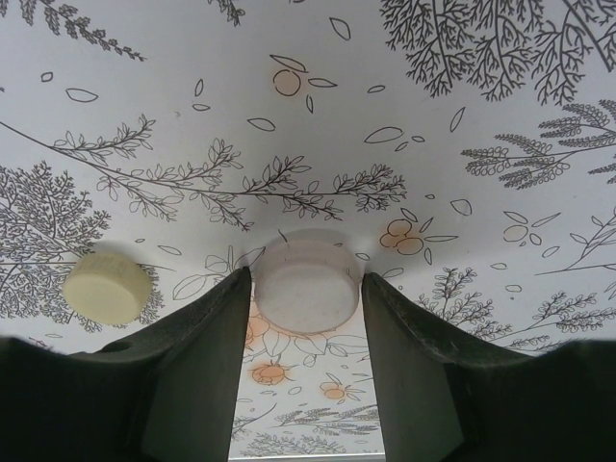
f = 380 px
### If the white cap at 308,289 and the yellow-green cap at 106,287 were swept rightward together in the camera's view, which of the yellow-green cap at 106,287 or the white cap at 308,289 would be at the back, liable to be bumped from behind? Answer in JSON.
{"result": "the yellow-green cap"}

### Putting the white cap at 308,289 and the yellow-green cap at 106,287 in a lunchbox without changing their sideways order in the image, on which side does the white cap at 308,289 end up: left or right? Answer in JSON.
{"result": "right"}

